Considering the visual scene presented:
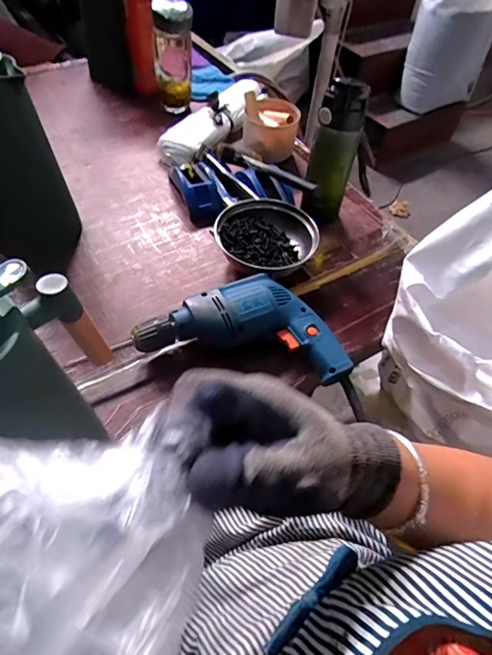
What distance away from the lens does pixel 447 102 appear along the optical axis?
2.138 meters

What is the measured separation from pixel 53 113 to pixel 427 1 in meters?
2.094

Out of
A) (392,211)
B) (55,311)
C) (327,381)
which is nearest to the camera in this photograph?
(55,311)

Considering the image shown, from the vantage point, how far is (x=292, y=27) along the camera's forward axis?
108.5 cm

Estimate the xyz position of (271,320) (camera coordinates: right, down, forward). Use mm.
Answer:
(33, -8, 549)

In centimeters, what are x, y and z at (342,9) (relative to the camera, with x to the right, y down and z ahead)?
(26.5, -87.3, 117.3)

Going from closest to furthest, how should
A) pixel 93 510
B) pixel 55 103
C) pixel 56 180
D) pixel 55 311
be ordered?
pixel 93 510, pixel 55 311, pixel 56 180, pixel 55 103

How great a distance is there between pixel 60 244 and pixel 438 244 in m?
0.513

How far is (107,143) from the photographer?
33.87 inches

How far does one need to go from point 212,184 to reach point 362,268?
0.290 meters

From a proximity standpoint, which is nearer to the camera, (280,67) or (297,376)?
(297,376)

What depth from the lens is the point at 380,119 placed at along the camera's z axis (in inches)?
78.83

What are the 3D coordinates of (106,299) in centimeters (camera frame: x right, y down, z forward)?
(-20.0, -4.1, 61.3)

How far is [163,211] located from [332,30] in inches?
35.44

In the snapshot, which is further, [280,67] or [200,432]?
[280,67]

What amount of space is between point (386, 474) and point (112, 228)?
60.7 centimetres

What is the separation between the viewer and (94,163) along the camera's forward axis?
2.662 ft

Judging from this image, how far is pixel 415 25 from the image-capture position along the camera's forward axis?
223.7 cm

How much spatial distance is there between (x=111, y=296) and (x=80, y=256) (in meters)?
0.102

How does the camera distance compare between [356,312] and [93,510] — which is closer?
[93,510]

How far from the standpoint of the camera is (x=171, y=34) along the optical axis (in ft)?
2.852

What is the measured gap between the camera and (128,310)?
607 mm

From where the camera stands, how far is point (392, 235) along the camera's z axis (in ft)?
2.470
